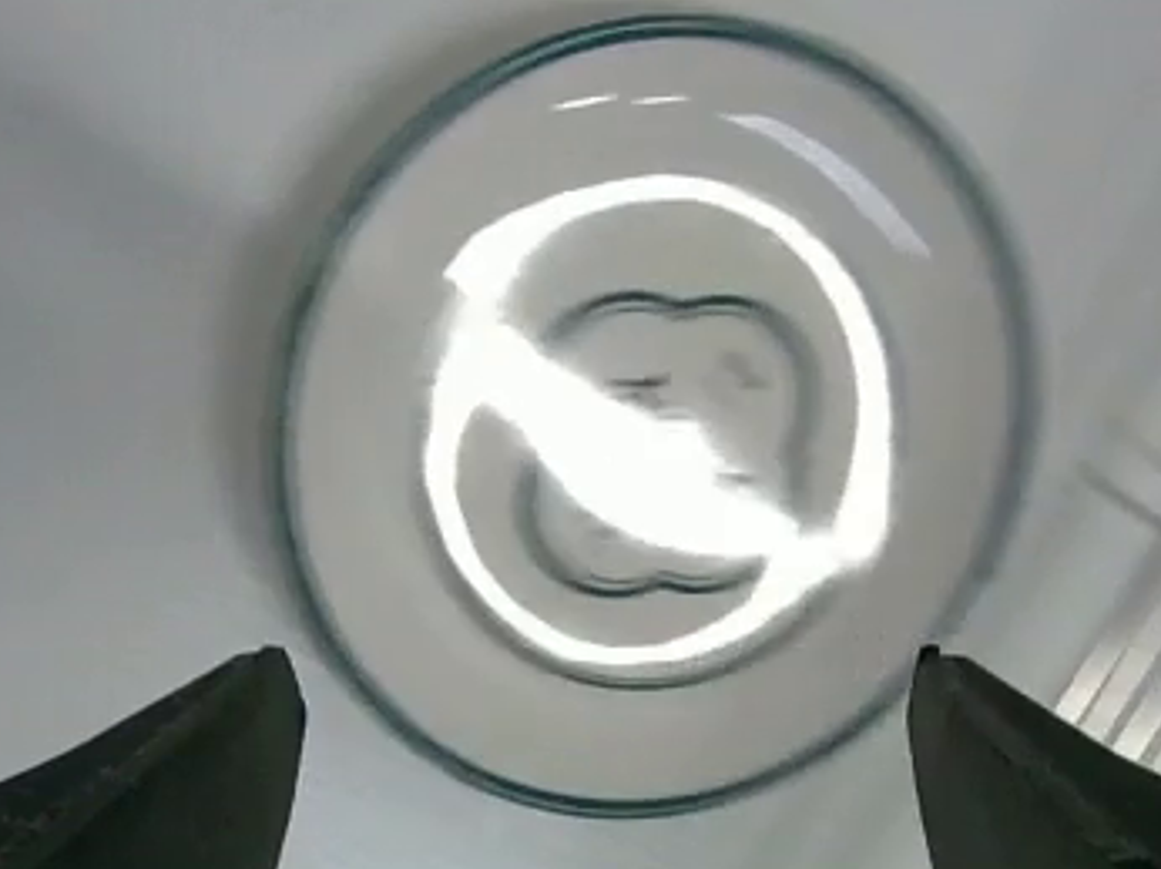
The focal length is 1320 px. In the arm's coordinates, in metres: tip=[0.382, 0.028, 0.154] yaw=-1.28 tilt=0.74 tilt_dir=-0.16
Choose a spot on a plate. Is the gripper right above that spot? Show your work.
Plate: at (655, 427)
Where the gripper would land: (369, 465)
Gap right in the picture: about 0.066 m
Gap up in the picture: about 0.003 m
Picture right, in the arm's axes = (cos(yaw), sin(yaw)) = (cos(-1.28), sin(-1.28)) = (0.287, -0.958)
Picture up, in the arm's axes = (-sin(yaw), cos(yaw)) = (0.958, 0.287)
Move = gap right * picture right + gap up * picture up = 0.066 * (0.287, -0.958) + 0.003 * (0.958, 0.287) = (0.022, -0.062) m
Goal = tip + move = (0.382, 0.028) + (0.022, -0.062) = (0.404, -0.034) m
Length of the move = sqrt(0.022^2 + (-0.062)^2) = 0.066 m
Lined up (within 0.02 m)? 0.066 >= 0.02, so no
